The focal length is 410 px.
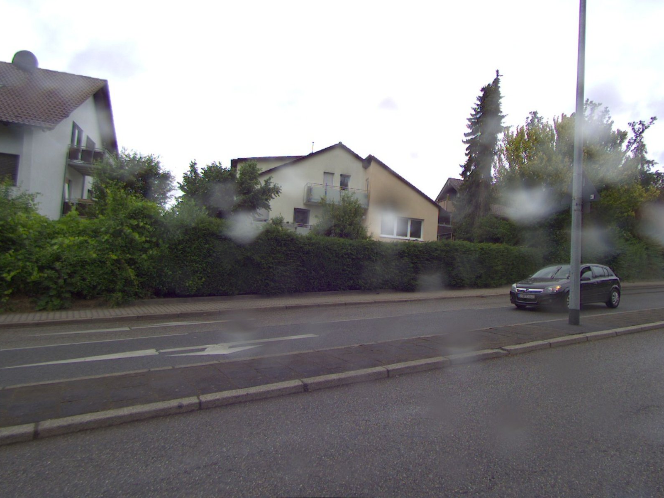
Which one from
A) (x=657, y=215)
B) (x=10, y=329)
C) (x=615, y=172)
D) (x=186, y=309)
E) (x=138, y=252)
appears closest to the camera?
(x=10, y=329)

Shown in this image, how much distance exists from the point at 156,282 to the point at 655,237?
4060 cm

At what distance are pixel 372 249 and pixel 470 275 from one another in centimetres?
639

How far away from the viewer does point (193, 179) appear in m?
24.5

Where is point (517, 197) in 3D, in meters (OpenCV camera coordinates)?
(12.29, -3.27, 27.47)

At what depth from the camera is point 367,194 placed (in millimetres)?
28766

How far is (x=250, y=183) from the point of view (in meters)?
23.5

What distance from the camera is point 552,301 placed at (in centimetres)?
1247

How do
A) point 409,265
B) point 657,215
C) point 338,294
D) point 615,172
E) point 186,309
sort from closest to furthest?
point 186,309 < point 338,294 < point 409,265 < point 615,172 < point 657,215

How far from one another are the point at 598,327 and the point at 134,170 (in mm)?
15859

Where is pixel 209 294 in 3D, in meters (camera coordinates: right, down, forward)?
(-4.20, 1.48, 13.86)

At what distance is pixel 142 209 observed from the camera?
503 inches

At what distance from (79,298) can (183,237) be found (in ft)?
11.3

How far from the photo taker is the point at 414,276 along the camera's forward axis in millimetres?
18820

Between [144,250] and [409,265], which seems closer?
[144,250]

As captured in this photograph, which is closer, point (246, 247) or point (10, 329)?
point (10, 329)

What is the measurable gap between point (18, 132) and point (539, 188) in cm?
2901

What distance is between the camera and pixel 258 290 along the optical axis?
14.8 m

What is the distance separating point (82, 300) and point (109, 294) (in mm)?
706

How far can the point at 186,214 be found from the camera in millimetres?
13572

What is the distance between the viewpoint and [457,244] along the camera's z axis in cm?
2017

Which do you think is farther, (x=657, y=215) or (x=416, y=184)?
(x=657, y=215)

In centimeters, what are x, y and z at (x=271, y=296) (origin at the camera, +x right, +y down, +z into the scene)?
(-223, 165, 1492)
